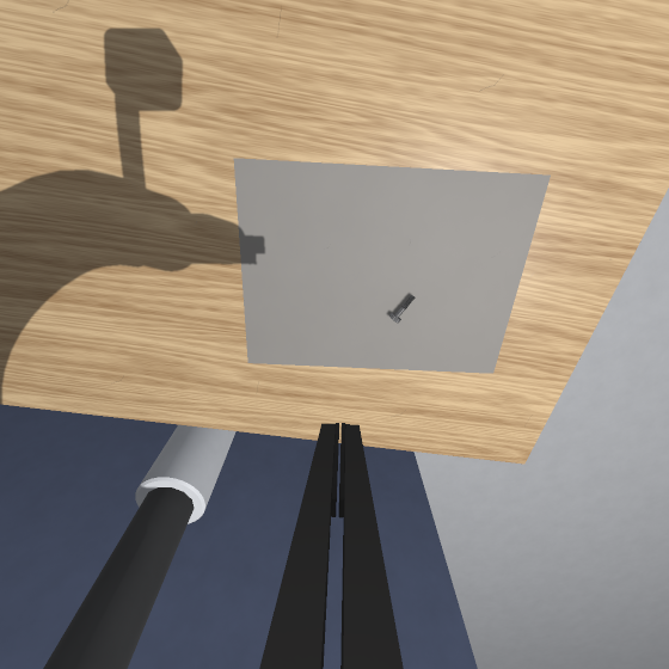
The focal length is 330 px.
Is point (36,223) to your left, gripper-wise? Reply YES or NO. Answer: YES.
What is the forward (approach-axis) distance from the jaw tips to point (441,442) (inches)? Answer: Approximately 8.4 inches.
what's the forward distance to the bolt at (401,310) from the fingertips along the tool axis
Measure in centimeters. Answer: Approximately 20.3 centimeters.
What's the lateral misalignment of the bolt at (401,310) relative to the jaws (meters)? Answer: Right: 0.057 meters.
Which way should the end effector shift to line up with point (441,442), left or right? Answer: Right.
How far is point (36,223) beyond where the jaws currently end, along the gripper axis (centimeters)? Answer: Approximately 19.9 centimeters.
